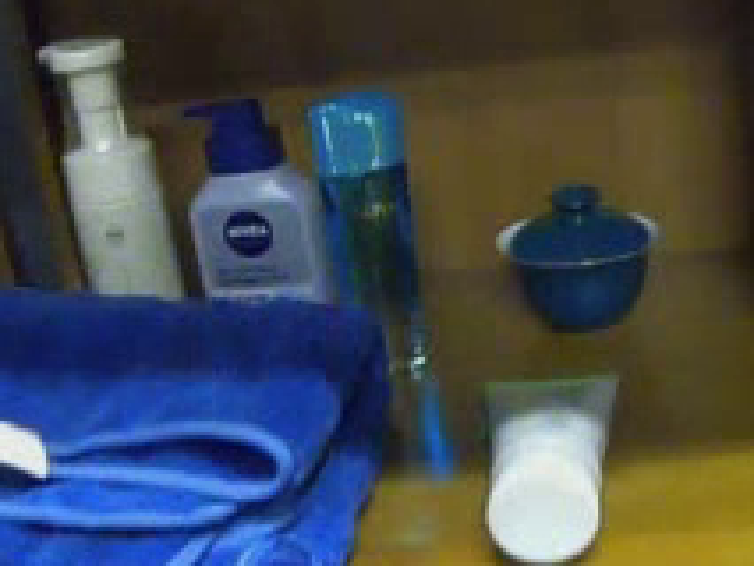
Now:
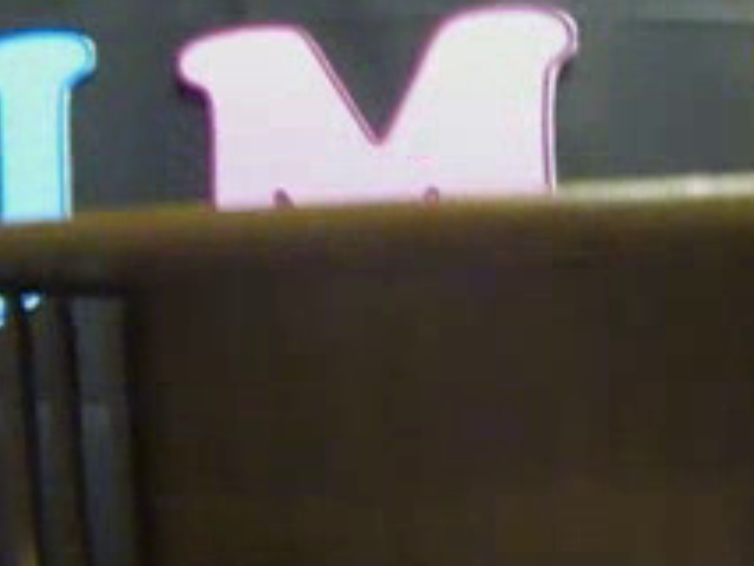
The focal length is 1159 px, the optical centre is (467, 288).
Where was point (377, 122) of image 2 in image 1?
out of view
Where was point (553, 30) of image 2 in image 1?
out of view
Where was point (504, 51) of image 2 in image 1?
out of view
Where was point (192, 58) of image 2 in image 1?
out of view
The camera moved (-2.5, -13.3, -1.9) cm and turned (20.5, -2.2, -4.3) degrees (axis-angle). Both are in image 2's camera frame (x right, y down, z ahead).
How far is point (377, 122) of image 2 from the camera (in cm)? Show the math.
In image 1: out of view, so can't triangulate
Depth by eye: about 97.6 cm
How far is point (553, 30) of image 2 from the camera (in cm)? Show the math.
In image 1: out of view, so can't triangulate
Depth by eye: about 95.2 cm
